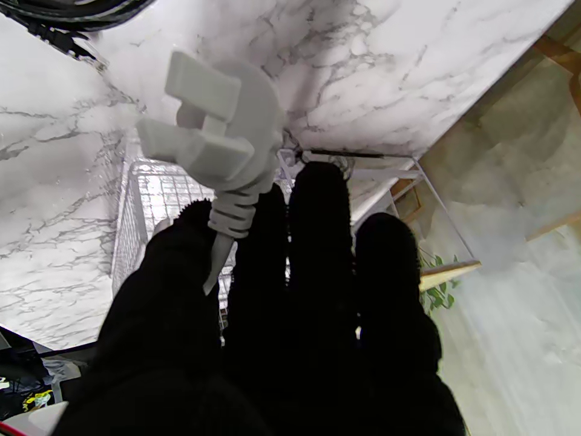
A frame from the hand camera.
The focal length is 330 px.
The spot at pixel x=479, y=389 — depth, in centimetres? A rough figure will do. 70 centimetres
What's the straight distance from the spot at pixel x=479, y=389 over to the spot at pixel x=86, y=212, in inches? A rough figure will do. 31 inches
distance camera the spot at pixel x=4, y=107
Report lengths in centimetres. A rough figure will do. 22 centimetres
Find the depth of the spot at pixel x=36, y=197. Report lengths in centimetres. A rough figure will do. 31 centimetres
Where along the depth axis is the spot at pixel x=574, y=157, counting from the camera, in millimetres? 542 millimetres
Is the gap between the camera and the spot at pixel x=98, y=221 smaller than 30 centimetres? nope
